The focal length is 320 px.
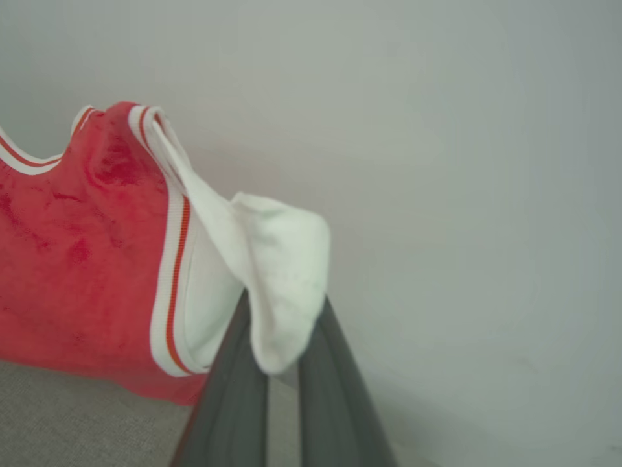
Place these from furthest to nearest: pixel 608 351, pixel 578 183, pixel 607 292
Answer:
pixel 608 351 → pixel 607 292 → pixel 578 183

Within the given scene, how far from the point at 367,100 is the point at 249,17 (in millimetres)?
102

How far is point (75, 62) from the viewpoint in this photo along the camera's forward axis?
25.6 cm

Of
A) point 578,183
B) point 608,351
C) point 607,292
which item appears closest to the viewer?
point 578,183

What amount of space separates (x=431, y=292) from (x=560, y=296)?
0.353 feet

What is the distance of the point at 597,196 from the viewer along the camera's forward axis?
0.796ft

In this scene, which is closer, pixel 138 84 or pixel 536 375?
pixel 138 84

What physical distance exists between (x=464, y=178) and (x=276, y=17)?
0.181 metres

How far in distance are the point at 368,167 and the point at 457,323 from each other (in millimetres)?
197

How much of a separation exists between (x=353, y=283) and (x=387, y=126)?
165 mm

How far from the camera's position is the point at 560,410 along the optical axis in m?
0.368

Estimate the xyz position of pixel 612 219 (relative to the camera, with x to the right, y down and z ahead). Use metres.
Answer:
(0.226, -0.010, 0.249)

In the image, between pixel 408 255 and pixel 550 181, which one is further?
pixel 408 255

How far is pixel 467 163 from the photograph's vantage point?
9.73 inches

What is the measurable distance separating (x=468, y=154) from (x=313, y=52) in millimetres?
135

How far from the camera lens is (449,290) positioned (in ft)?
1.050

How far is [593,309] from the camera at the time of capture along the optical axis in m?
0.299

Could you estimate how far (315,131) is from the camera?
25.4 centimetres

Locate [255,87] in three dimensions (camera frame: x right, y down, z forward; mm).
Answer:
(-43, -114, 244)

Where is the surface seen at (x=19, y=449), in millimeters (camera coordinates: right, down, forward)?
(-187, 140, 178)

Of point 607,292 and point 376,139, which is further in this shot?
point 607,292

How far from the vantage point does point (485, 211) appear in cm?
26.6

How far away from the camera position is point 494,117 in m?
0.225
